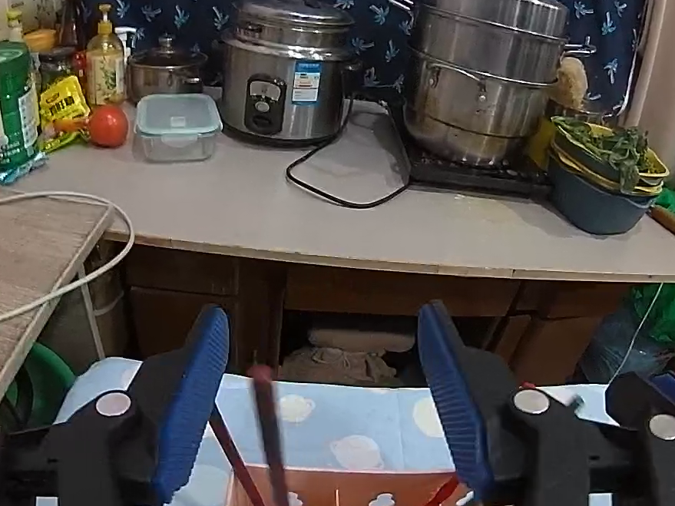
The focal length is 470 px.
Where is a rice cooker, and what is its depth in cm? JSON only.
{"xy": [286, 67], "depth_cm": 79.6}
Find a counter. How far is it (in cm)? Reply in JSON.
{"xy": [397, 220], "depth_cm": 70.6}
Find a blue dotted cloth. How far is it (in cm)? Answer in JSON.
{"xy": [359, 428], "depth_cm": 41.4}
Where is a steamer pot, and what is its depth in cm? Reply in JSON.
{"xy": [489, 67], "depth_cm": 71.5}
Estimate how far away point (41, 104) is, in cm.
80.6
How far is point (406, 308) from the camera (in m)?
0.786
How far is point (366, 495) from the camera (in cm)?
24.7
